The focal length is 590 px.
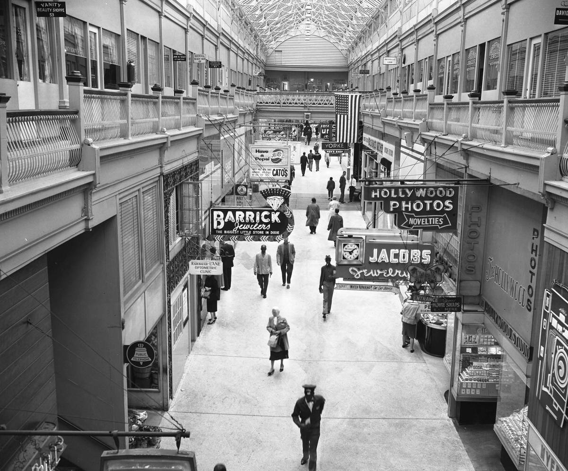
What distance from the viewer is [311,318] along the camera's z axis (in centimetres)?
1758

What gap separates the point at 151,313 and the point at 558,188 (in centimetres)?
764

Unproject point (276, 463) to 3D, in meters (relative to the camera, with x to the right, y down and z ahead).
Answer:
(-0.13, 4.06, 10.48)

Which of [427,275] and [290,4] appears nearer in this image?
[427,275]

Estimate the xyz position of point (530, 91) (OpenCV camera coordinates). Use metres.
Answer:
(4.93, -2.87, 11.78)

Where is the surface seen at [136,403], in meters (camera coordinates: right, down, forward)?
(-3.11, 3.54, 12.42)

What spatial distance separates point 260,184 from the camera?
3216 centimetres

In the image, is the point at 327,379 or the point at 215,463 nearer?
the point at 215,463

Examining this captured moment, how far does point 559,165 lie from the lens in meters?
7.11

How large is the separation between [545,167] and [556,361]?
2.34 metres

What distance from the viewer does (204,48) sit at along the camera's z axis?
22203 mm

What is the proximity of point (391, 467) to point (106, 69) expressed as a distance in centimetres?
933

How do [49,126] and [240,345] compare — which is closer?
[49,126]

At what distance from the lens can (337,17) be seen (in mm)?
52844

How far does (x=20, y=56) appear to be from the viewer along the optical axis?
8578 mm

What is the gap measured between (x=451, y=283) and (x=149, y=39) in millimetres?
9265

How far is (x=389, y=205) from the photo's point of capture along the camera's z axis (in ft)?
33.7

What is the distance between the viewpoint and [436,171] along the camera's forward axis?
564 inches

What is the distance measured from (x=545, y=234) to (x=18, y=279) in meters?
6.64

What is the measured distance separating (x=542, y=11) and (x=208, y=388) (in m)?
10.2

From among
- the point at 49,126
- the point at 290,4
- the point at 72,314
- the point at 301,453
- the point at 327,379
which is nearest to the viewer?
the point at 49,126

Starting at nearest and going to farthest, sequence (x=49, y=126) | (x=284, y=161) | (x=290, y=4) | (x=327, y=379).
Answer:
(x=49, y=126) < (x=327, y=379) < (x=284, y=161) < (x=290, y=4)

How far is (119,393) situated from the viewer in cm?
952
